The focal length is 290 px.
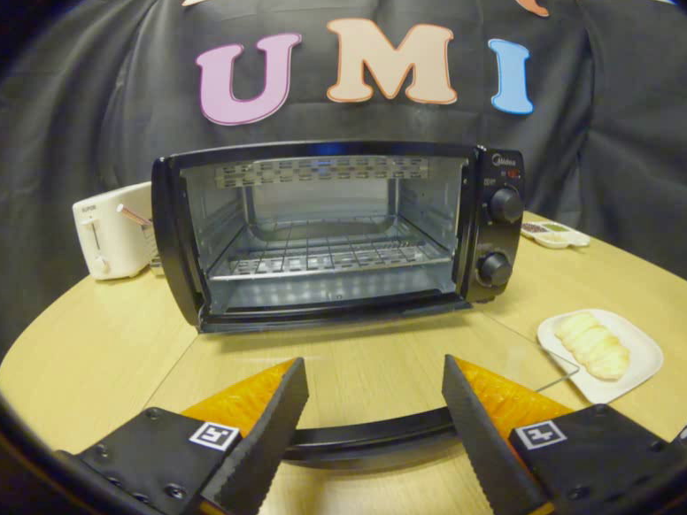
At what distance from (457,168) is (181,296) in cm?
29.9

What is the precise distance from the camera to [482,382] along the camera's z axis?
10.4 centimetres

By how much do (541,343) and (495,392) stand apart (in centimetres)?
19.0

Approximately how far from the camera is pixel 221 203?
1.037 feet

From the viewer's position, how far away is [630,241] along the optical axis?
610mm

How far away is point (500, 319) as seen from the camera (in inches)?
11.30

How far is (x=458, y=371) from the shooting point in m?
0.117

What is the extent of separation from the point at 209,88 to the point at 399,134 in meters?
0.571

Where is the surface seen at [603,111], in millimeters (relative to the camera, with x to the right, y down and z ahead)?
(875, -591, 561)

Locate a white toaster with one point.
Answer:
[111,233]

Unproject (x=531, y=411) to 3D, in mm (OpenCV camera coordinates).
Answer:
(65, 66, 74)

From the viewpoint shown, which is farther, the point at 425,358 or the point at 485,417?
the point at 425,358

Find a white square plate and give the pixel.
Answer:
(643,367)

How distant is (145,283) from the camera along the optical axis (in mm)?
421

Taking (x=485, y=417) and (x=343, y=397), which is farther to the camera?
(x=343, y=397)

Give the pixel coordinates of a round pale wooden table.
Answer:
(103, 346)

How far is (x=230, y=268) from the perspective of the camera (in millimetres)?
312

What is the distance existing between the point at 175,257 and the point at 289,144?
5.79 inches

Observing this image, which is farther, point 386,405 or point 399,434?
point 386,405

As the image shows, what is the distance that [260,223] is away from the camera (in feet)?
1.431
